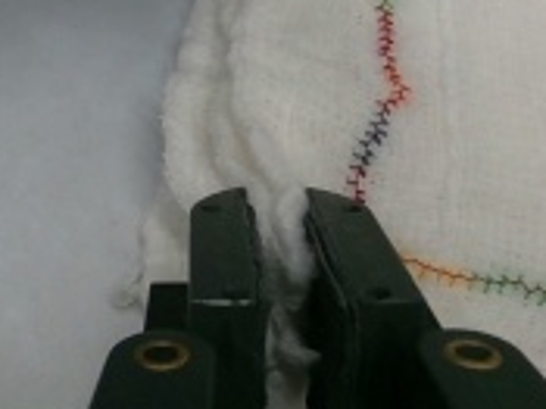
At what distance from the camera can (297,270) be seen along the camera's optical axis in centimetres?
8.9

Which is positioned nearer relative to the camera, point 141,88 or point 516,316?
point 516,316

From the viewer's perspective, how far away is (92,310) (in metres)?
0.113

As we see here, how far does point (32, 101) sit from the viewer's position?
0.431 feet

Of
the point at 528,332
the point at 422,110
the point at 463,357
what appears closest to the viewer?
the point at 463,357

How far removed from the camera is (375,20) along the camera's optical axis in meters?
0.136

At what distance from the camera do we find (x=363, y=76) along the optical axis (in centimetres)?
12.8

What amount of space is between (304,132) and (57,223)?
0.159ft

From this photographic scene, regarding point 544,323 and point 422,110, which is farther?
point 422,110

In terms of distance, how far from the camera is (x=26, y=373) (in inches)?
4.15

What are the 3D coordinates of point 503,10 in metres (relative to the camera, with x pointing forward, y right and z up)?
(0.142, 0.046, 0.039)

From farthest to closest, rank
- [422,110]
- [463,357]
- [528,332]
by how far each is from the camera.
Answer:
[422,110], [528,332], [463,357]

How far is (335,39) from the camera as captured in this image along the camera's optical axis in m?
0.133

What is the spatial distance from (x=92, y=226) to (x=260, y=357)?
5.7cm

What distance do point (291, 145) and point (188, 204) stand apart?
1.8cm

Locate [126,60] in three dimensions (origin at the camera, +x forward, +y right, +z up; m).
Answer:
(0.141, -0.031, 0.030)

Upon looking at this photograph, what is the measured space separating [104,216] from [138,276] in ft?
0.059

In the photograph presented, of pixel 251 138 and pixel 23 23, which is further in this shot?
pixel 23 23

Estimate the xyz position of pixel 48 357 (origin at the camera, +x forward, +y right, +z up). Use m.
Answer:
(0.107, -0.037, -0.025)

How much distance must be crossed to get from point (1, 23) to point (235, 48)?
5.5cm

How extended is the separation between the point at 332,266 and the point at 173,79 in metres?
0.067

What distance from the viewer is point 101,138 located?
5.11 inches

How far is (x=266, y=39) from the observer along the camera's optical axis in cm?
12.5
